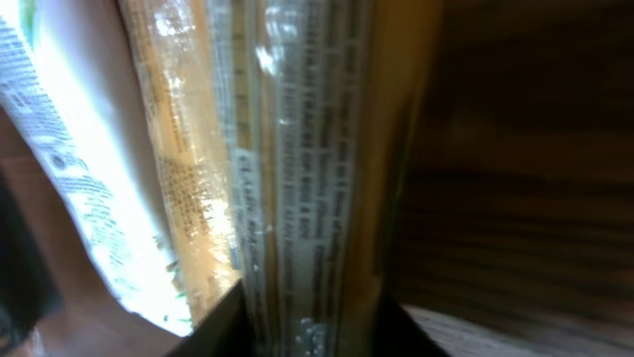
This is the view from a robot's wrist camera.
Q: So which is further, the point at column 604, row 178 or the point at column 192, row 277? Reply in plain English.
A: Of the point at column 604, row 178 and the point at column 192, row 277, the one farther from the camera is the point at column 192, row 277.
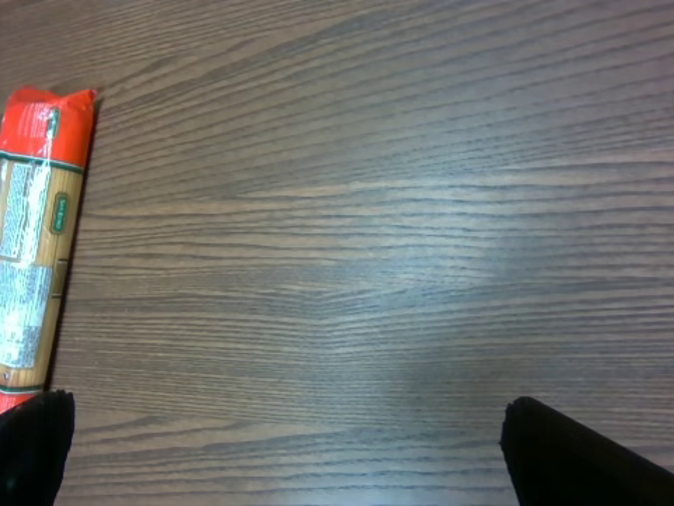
Q: So which is further, the point at column 622, row 458 or the point at column 389, row 325? Reply in plain English.
A: Of the point at column 622, row 458 and the point at column 389, row 325, the one farther from the camera is the point at column 389, row 325.
